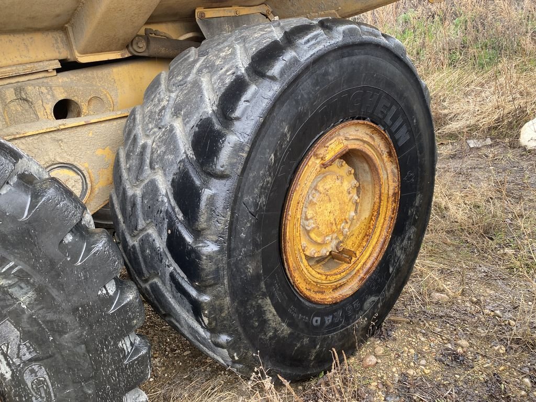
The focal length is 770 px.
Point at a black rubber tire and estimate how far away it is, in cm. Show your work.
Location: (245, 179)
Opposite edges: (204, 351), (325, 19)
Size in pixels = √((325 - 204)² + (351 - 19)²) = 353 px
Physical size ≈ 145.0 cm
Depth = focal length · physical size / size in pixels = 770 · 145.0 / 353 = 316.3 cm
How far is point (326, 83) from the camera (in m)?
3.235
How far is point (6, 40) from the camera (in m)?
3.071
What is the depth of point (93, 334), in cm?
284.7
